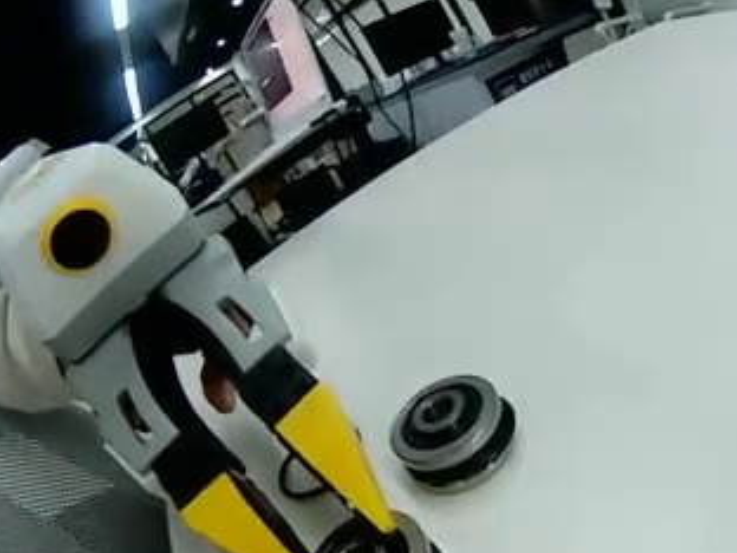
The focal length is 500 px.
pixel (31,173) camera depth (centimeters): 15.5
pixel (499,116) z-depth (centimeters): 66.7
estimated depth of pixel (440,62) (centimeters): 258.0
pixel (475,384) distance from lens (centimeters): 17.3
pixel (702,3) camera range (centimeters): 152.7
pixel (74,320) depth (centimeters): 16.2
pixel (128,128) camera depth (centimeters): 467.3
